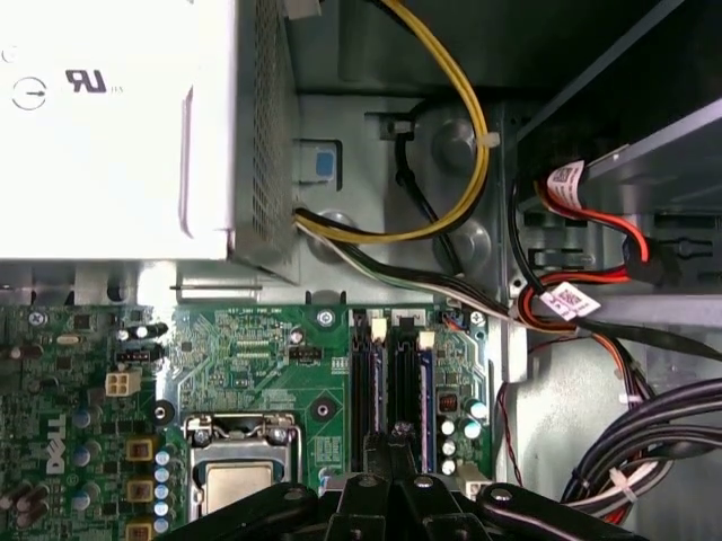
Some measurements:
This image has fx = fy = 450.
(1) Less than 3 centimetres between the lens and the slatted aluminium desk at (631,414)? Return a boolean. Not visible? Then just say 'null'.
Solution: null
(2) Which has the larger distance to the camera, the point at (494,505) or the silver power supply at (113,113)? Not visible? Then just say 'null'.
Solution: point at (494,505)
